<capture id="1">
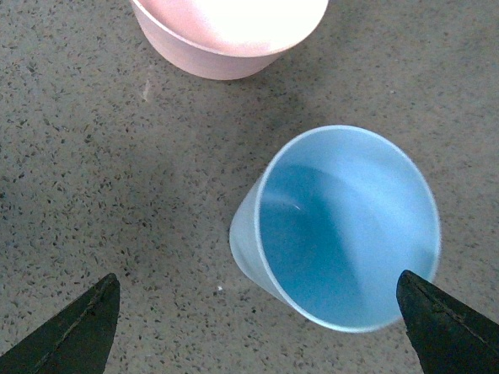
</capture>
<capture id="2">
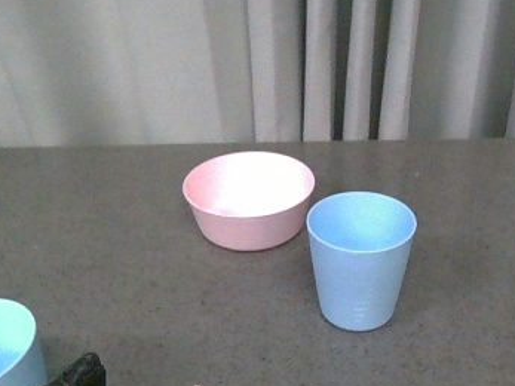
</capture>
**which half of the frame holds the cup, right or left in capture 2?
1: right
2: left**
1

